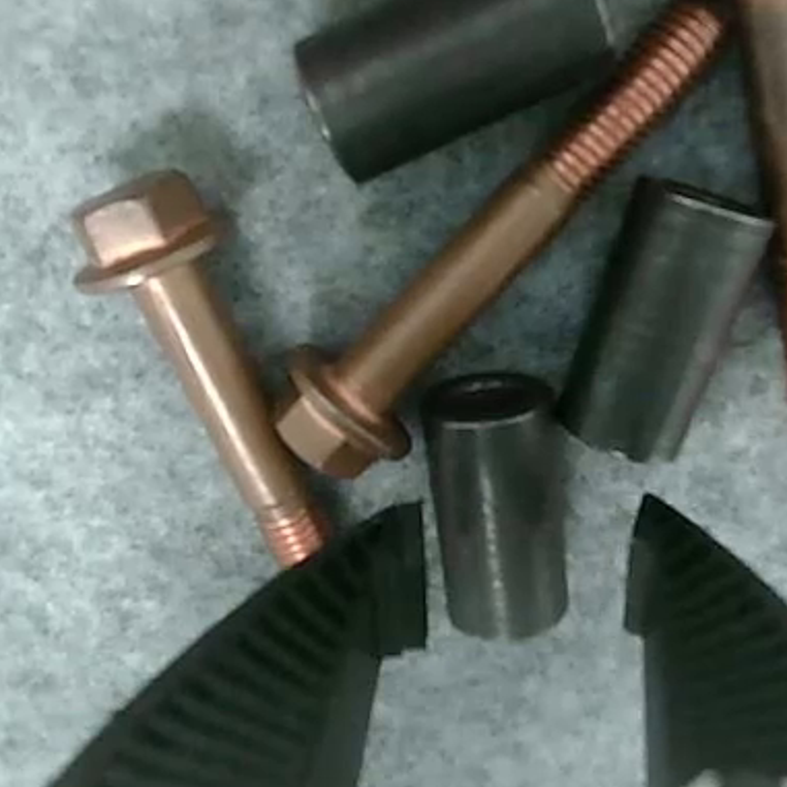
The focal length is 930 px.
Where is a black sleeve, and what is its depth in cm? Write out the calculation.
Pixel: (494, 509)
Opposite edges: (489, 372), (519, 639)
Apparent size = sqrt((519 - 489)**2 + (639 - 372)**2) = 269 px
Real size ~ 3.8 cm
Distance = focal length * real size / apparent size = 930 * 3.8 / 269 = 13.1 cm
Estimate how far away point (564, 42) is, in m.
0.10
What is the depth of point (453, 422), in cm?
12.1
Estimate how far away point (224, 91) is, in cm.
12.0
